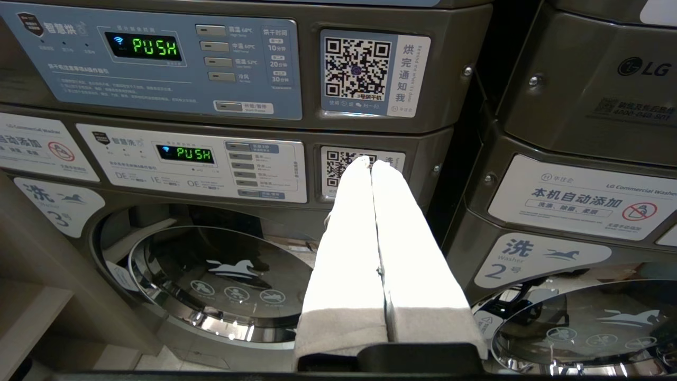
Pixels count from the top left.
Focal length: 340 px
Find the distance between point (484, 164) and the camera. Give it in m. 0.435 m
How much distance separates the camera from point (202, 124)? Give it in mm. 391 mm
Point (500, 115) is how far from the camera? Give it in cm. 39.2 cm
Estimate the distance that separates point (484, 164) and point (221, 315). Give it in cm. 66.7 cm
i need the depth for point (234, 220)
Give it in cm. 53.7 cm
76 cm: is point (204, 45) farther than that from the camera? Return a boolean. false
